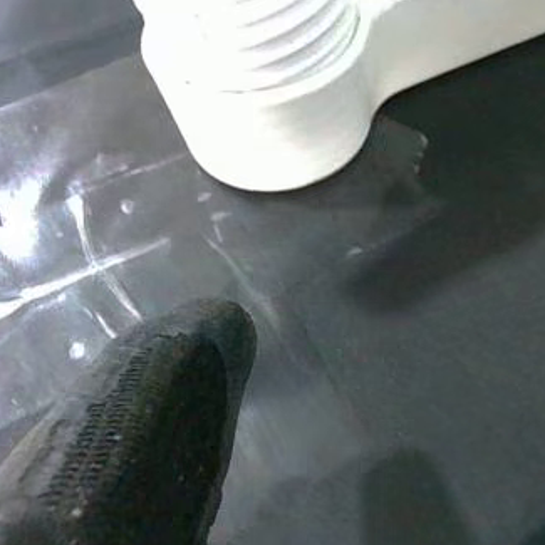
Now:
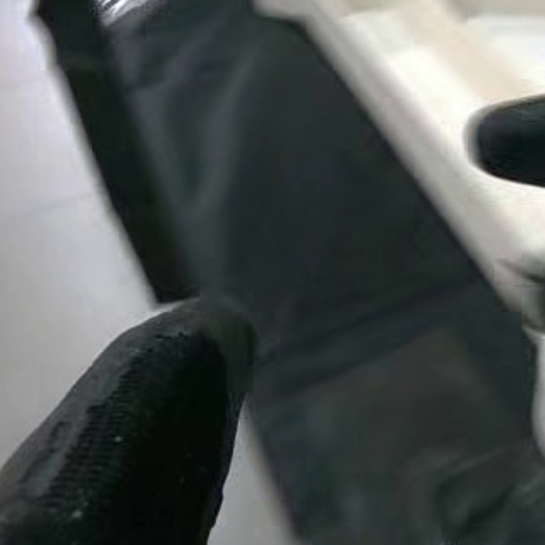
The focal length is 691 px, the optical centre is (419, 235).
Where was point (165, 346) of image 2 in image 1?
on the gripper
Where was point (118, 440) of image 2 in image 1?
on the gripper
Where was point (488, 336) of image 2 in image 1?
hidden
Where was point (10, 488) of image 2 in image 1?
on the gripper
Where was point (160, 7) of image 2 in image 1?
out of view
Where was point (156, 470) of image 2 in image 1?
on the gripper
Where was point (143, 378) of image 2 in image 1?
on the gripper
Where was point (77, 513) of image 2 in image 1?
on the gripper
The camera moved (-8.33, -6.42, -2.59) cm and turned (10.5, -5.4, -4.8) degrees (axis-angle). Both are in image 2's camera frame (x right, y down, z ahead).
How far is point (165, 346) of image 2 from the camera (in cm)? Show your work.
Match in image 1: it moves with the camera, so can't triangulate
Depth by eye ~ 8.0 cm
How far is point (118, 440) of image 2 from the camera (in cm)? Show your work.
Match in image 1: it moves with the camera, so can't triangulate
Depth by eye ~ 6.7 cm
